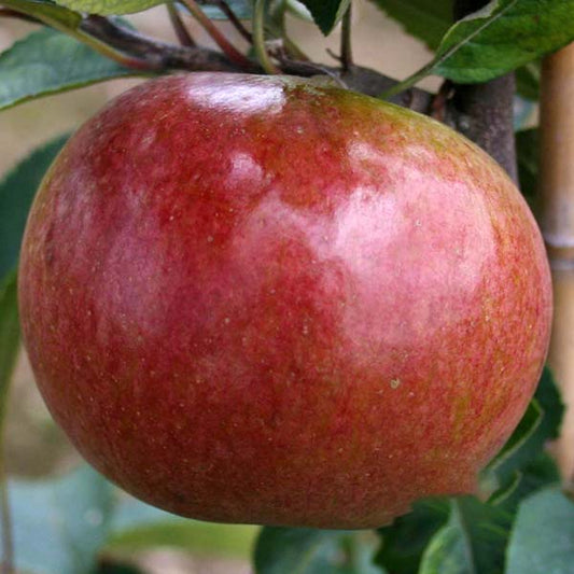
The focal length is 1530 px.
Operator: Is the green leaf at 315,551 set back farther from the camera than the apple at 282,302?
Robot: Yep.
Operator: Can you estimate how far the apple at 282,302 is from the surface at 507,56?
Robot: Approx. 6.1 cm.
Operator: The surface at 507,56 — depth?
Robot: Approx. 25.0 cm.
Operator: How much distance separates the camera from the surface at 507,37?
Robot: Approx. 24.8 cm.
